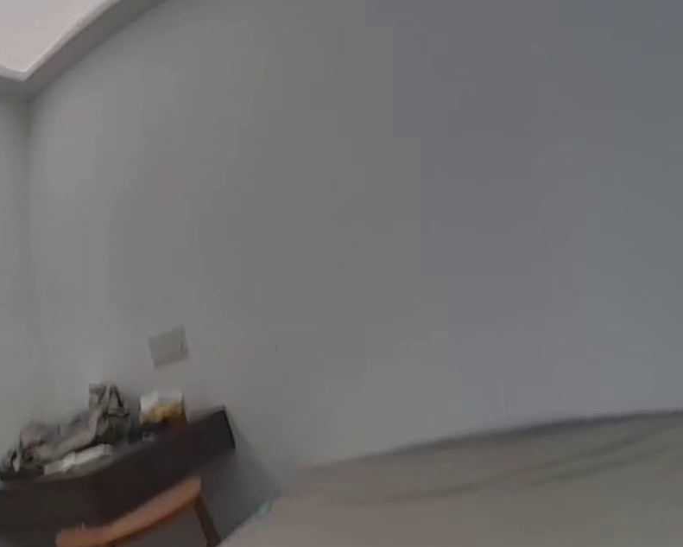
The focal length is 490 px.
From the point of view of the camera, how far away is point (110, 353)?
6.050ft

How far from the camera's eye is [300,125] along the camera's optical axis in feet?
5.054

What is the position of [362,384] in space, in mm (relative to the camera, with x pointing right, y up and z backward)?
(56, -323, -1434)

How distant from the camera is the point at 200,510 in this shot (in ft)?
4.200

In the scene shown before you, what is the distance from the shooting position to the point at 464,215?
4.364 feet

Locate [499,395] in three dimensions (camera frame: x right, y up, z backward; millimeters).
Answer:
(429, -332, -1272)

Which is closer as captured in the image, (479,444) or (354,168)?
(479,444)

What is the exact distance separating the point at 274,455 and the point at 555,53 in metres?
1.488

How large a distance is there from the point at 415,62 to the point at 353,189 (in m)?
0.415

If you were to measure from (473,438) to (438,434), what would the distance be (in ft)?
0.362

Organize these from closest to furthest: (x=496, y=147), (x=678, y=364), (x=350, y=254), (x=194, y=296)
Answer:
(x=678, y=364)
(x=496, y=147)
(x=350, y=254)
(x=194, y=296)

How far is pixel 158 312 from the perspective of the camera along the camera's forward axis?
1.741 meters

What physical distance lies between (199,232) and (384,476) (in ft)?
3.294

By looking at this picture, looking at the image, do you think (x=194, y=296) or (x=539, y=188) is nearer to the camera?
(x=539, y=188)

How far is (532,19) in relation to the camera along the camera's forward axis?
1284 millimetres

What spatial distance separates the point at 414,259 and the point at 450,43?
652mm

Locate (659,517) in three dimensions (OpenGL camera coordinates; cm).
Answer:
(49.5, -38.1, -59.3)

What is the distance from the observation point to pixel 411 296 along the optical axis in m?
1.379

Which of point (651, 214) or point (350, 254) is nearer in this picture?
point (651, 214)

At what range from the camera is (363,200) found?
1.446 meters

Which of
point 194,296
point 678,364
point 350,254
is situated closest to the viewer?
point 678,364

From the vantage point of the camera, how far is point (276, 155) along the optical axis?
5.142 feet

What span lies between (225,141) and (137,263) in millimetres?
526
